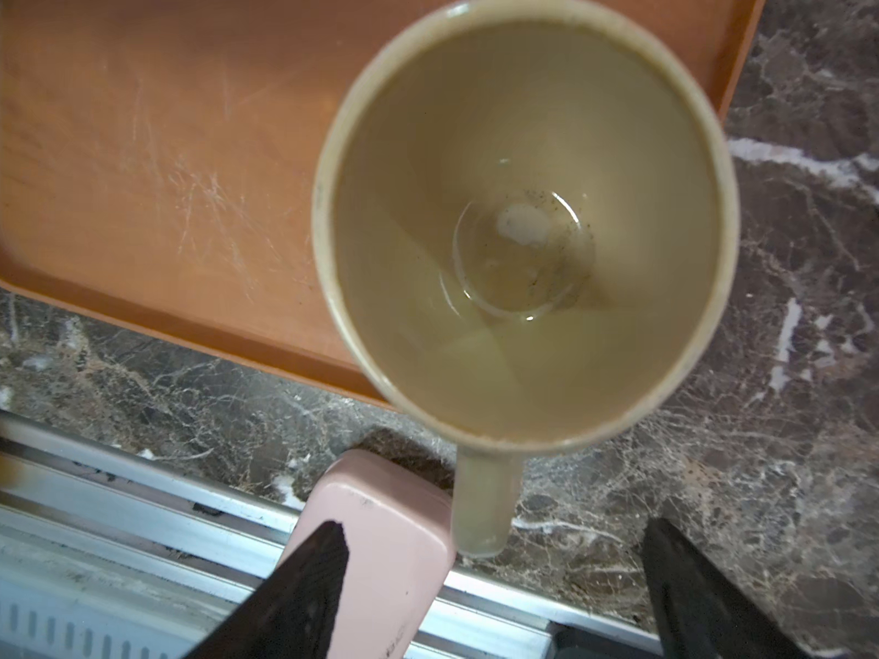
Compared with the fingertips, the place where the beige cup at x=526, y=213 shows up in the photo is higher.
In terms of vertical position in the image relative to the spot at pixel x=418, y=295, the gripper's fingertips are further down.
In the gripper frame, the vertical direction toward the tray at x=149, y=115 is up.
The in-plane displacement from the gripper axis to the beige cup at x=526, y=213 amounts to 14 mm to the right and 59 mm up.
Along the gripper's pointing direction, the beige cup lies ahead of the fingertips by 97 mm.
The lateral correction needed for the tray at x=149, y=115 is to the left.
